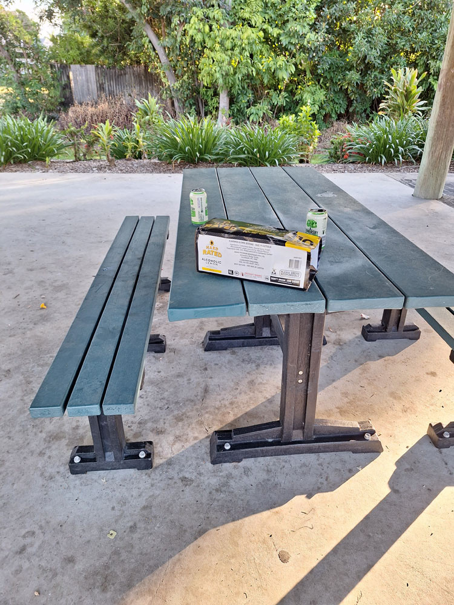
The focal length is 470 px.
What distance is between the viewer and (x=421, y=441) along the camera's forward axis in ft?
6.87

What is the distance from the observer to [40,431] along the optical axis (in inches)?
85.8

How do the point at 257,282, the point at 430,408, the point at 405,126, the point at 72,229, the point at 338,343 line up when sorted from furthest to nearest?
1. the point at 405,126
2. the point at 72,229
3. the point at 338,343
4. the point at 430,408
5. the point at 257,282

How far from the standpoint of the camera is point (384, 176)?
21.1 feet

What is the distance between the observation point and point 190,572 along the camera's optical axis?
5.11 ft

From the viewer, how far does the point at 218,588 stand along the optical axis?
1506mm

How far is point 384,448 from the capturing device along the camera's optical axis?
2.06 metres

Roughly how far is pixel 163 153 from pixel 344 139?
113 inches

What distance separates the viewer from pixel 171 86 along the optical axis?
13086mm

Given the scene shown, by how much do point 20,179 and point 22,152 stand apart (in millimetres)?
833

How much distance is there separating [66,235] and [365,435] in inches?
136

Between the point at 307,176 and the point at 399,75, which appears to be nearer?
the point at 307,176

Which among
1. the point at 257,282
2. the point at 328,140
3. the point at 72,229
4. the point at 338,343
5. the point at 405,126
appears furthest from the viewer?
the point at 328,140

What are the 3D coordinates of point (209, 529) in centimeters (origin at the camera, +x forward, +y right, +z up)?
(170, -7, -83)

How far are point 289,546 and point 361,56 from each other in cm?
1295

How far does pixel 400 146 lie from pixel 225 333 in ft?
17.8

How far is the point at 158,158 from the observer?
7148 millimetres

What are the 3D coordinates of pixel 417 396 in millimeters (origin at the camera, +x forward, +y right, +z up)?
(2367, 972, -479)

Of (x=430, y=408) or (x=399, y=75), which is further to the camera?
(x=399, y=75)

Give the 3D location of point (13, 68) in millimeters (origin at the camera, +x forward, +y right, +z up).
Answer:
(14242, -6535, 7184)

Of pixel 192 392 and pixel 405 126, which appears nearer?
pixel 192 392

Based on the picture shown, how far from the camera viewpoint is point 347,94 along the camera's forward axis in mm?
13062

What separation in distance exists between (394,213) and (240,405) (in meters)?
3.41
